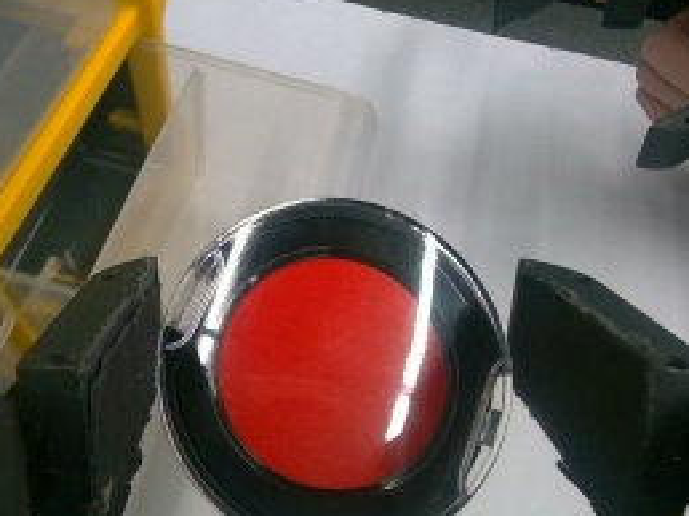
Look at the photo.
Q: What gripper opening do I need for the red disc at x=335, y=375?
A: I'd estimate 3.4 cm.
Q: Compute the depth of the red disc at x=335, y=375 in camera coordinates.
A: 8.4 cm from the camera.
